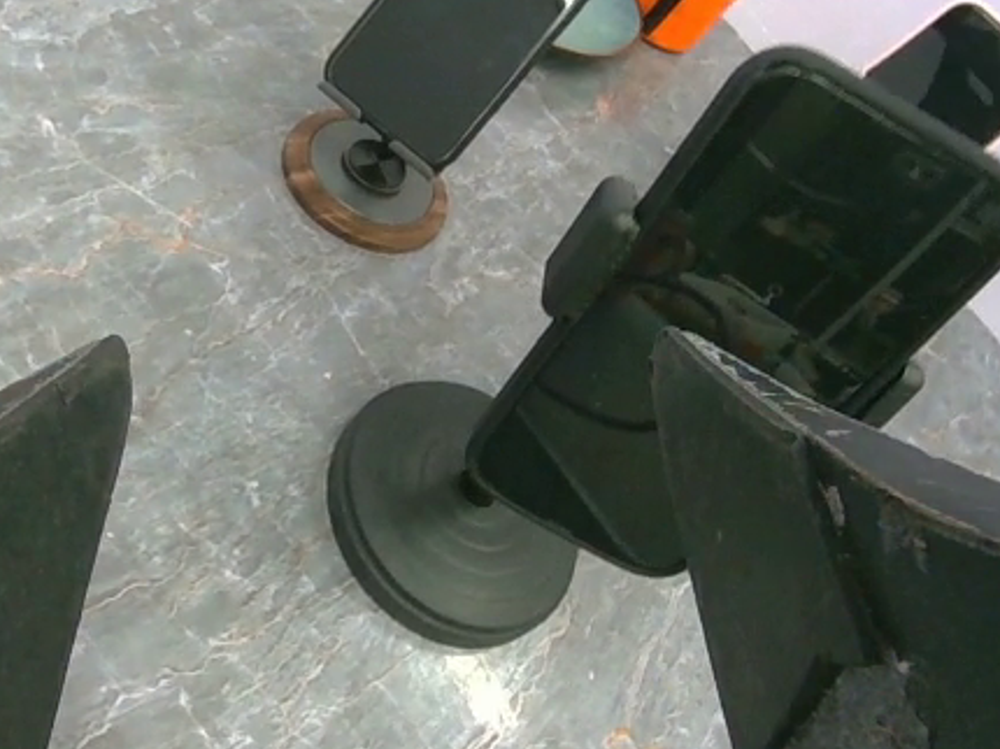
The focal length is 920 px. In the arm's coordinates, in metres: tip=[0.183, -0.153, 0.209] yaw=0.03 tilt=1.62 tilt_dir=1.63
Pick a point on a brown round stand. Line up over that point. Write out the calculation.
Brown round stand: at (366, 175)
Going straight down, the gripper lands at: (109, 704)
Offset right in the picture ~ 0.072 m
Offset up in the picture ~ 0.258 m
Picture right, in the arm's axes = (cos(yaw), sin(yaw)) = (cos(0.03), sin(0.03)) = (1.000, 0.030)
Picture up, in the arm's axes = (-sin(yaw), cos(yaw)) = (-0.030, 1.000)
Move = offset right * picture right + offset up * picture up = 0.072 * (1.000, 0.030) + 0.258 * (-0.030, 1.000) = (0.064, 0.260) m
Target = tip + move = (0.183, -0.153) + (0.064, 0.260) = (0.247, 0.107) m
Length of the move = sqrt(0.064**2 + 0.260**2) = 0.268 m
Lined up before moving (within 0.02 m)? 0.268 >= 0.02, so no
